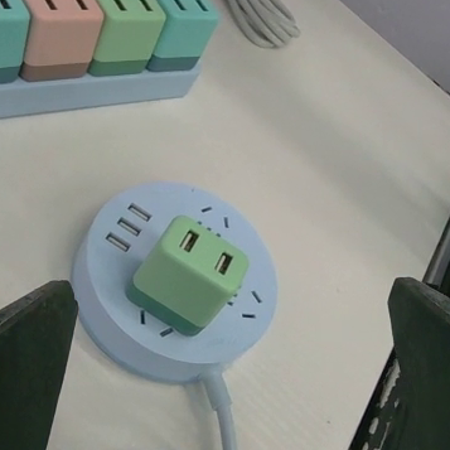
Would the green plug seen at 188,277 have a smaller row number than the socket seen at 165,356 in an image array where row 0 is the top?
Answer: yes
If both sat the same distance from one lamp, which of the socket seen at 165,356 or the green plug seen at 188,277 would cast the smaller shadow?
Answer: the green plug
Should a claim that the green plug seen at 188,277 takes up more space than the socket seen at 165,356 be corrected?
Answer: yes
